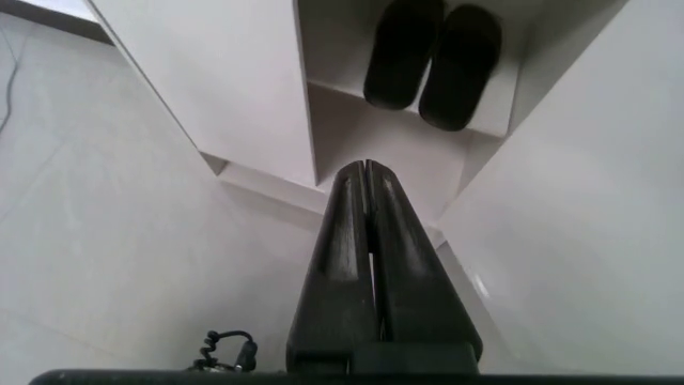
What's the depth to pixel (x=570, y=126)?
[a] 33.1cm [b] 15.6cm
[a]

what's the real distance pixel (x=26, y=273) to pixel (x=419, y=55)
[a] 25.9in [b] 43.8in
[b]

